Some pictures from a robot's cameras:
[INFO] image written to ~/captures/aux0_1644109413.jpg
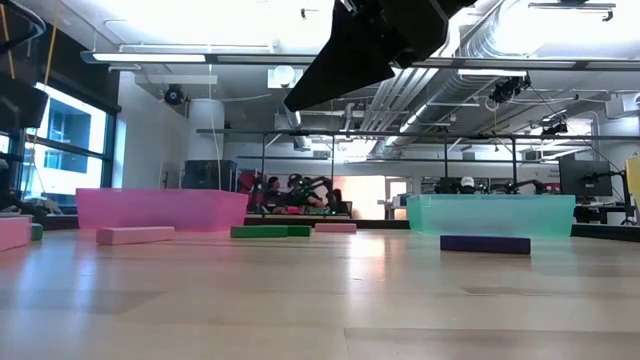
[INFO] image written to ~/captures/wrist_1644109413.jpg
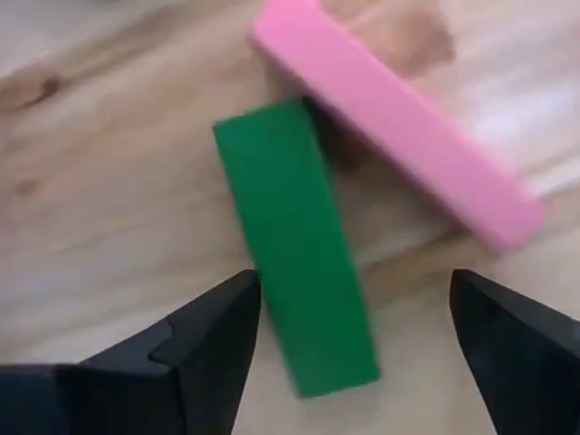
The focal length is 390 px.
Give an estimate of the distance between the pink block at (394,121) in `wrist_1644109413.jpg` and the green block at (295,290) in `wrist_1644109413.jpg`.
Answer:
Around 49 mm
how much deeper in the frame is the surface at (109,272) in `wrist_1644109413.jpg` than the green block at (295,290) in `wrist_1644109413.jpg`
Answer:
Around 22 mm
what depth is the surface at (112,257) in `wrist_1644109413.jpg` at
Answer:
Around 123 mm
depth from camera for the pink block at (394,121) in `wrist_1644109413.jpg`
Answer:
Around 87 mm
